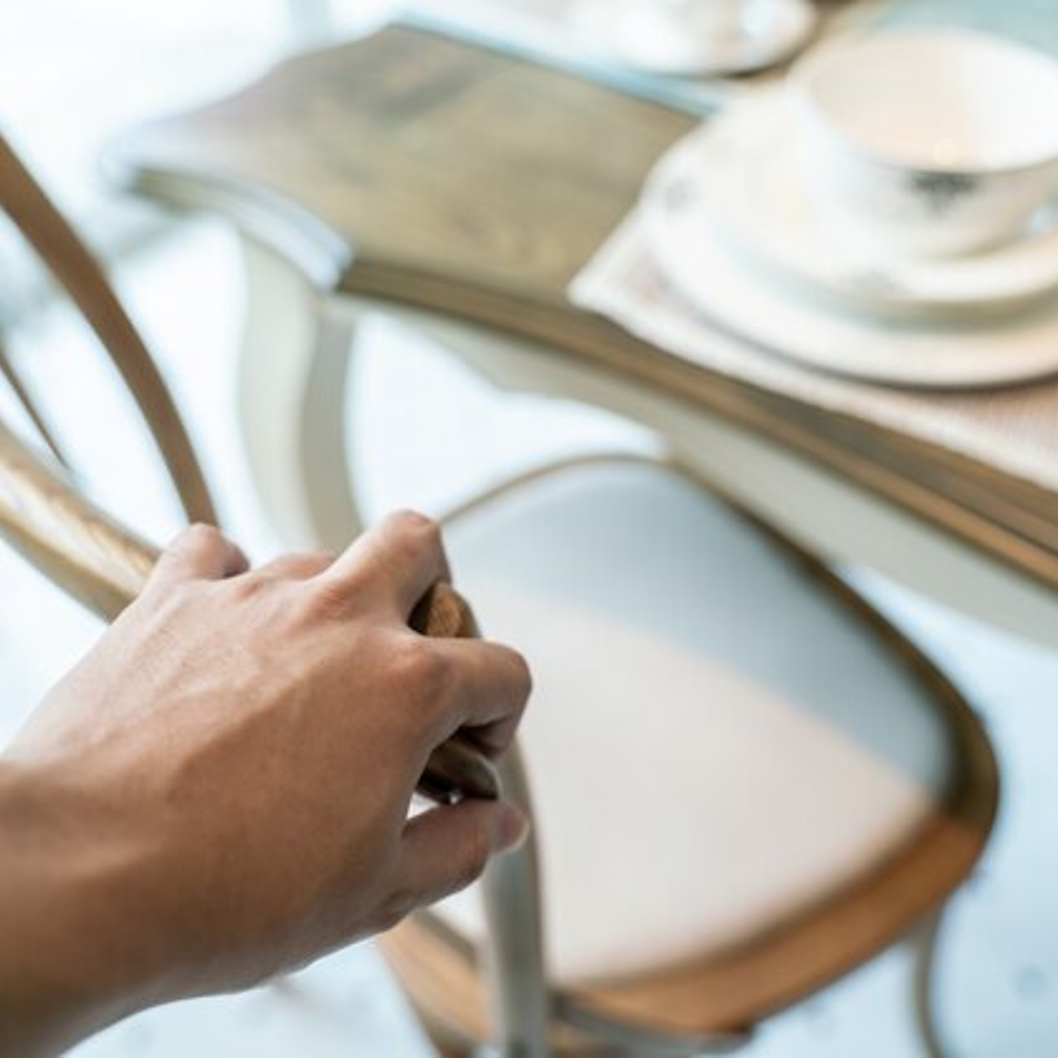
**Question:** Distance of the stacked plate near (882, 289) from the lens? I need it in cm.
**Answer:** 97.7 centimeters

**Question:** From the camera, how far is the white seat cushion? I need it in cm.
**Answer:** 116.4 centimeters

